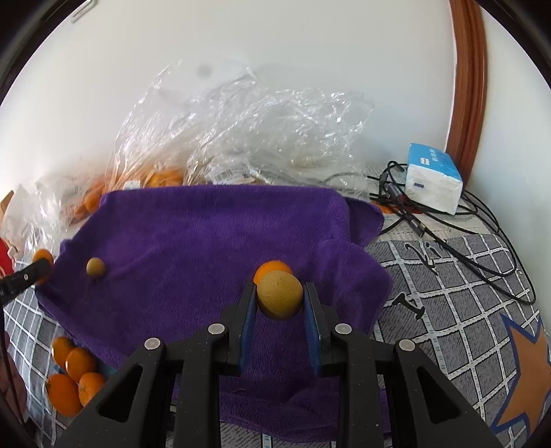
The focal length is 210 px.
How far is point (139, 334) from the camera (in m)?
0.135
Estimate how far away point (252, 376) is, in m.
0.117
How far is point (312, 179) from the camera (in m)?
0.273
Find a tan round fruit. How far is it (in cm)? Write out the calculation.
Pixel: (279, 293)
Edge pixels: (280, 271), (280, 319)
Size in the image = 319 - 271 = 48 px
Real size: about 2.5 cm
Distance from the camera = focal length * real size / size in the image = 210 * 2.5 / 48 = 10.9 cm
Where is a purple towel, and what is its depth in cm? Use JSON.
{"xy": [206, 241], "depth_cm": 21.4}
